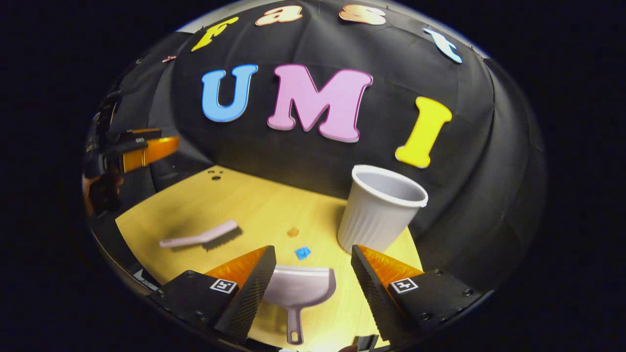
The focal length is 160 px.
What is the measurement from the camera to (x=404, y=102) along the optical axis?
397 millimetres

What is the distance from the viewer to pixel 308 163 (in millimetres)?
627

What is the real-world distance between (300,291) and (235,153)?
2.273 feet

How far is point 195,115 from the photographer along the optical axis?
568 mm

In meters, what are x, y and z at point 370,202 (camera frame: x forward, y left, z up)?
(0.310, -0.119, -0.053)

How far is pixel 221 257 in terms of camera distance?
12.76 inches

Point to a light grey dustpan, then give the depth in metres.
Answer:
(299, 288), 0.286 metres

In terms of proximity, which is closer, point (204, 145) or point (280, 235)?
point (280, 235)

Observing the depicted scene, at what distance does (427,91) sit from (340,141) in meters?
0.397

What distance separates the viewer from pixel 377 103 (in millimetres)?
430

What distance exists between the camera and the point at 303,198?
689 mm

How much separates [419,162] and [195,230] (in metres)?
0.838

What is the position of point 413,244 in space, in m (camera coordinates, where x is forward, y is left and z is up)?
(0.460, -0.379, -0.280)

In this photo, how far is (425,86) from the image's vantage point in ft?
1.070

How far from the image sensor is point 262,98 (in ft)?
1.646

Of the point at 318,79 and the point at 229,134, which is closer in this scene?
the point at 318,79

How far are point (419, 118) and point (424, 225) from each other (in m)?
0.597
